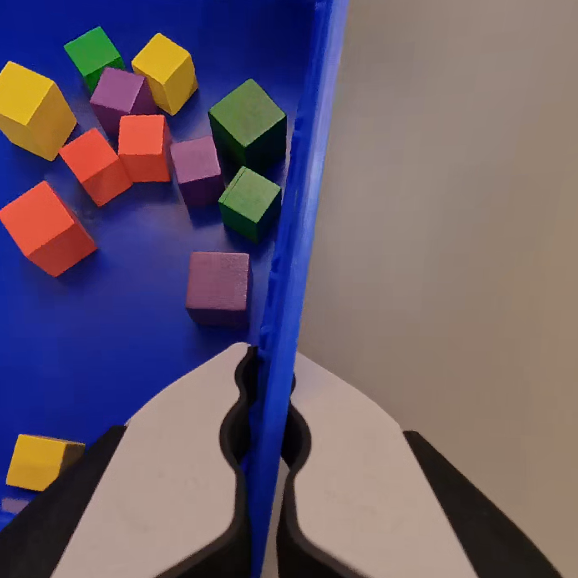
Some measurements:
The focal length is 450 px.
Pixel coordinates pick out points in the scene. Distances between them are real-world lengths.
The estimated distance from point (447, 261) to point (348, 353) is 0.06 metres.
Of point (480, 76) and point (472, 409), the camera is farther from point (480, 76).
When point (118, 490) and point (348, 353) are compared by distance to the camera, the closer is point (118, 490).
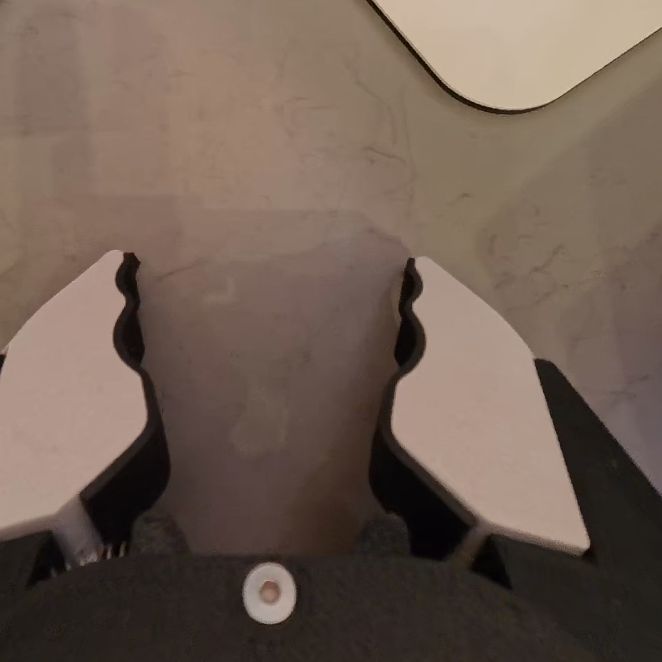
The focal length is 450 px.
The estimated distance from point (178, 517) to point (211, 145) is 0.12 metres.
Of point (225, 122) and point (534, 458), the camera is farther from point (225, 122).
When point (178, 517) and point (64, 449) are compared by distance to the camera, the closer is point (64, 449).
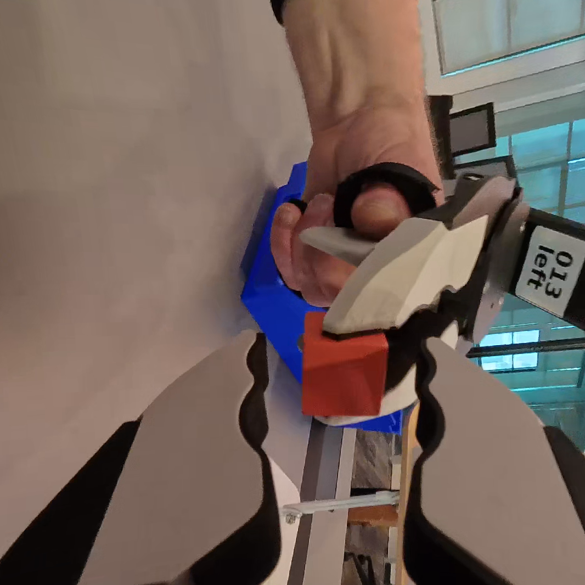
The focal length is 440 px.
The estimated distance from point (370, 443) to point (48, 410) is 3.65 metres.
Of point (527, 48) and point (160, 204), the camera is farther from point (527, 48).
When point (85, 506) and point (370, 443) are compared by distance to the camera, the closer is point (85, 506).
